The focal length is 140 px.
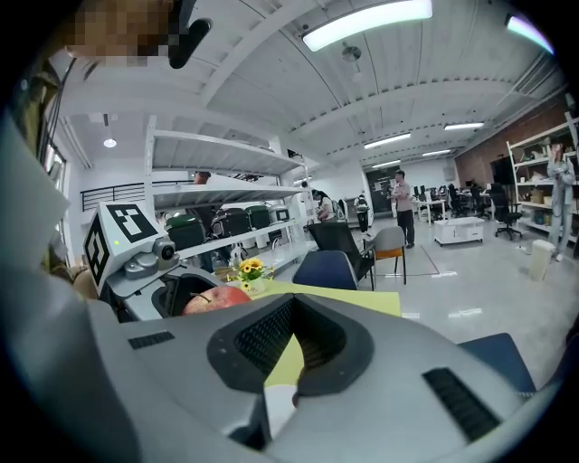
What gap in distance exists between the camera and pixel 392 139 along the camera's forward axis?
2.63 metres

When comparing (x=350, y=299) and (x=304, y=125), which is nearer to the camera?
(x=350, y=299)

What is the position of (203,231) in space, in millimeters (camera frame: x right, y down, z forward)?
(-734, 27, 999)

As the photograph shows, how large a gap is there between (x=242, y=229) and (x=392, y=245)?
62.88 inches

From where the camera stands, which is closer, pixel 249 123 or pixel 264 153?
pixel 264 153

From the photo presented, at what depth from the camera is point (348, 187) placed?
4.85m

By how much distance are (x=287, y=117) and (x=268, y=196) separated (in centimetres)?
172.5

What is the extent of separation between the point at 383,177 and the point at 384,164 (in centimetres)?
54.0

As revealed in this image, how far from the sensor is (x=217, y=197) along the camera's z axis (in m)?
1.33

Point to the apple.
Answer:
(215, 299)

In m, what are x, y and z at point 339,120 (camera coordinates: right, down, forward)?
(1.028, -2.371, 2.487)

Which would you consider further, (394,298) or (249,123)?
(249,123)

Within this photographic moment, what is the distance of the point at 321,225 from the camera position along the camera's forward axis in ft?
4.21

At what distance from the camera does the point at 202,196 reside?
1106 millimetres

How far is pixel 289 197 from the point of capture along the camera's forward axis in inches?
98.34

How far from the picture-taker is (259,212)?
144.4cm

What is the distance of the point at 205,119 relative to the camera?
145.2 cm

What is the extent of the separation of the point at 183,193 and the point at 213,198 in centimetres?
53.2
